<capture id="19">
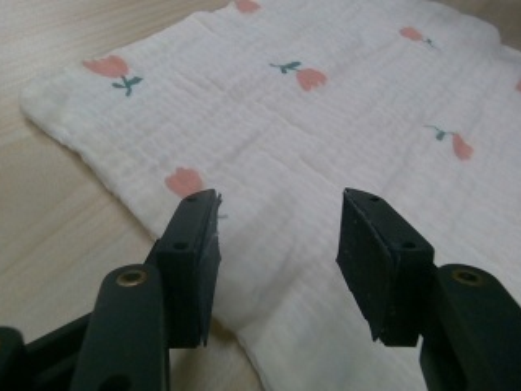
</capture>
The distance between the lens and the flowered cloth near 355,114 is 18 cm.
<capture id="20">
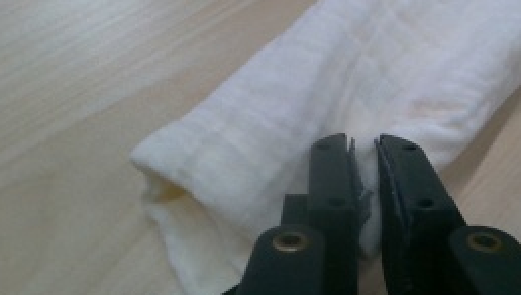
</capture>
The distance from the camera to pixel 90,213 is 12 cm.
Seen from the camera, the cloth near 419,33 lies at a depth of 13 cm.
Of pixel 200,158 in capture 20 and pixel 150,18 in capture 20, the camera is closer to pixel 200,158 in capture 20.
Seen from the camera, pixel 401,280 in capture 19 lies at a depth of 7 cm.
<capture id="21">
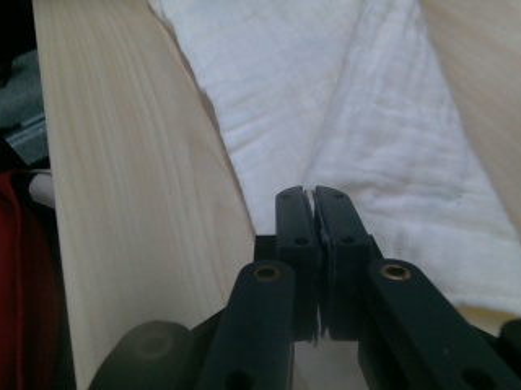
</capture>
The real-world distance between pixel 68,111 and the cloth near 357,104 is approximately 16 cm.
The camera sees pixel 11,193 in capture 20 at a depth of 13 cm.
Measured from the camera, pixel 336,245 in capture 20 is 7 cm away.
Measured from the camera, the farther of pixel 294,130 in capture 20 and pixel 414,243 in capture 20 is pixel 294,130 in capture 20.
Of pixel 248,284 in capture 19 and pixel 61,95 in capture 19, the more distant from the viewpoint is pixel 61,95 in capture 19.
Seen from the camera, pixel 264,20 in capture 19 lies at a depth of 21 cm.
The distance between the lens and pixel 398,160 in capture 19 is 17 cm.
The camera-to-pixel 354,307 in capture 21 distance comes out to 8 cm.
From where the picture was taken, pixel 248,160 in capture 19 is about 15 cm away.
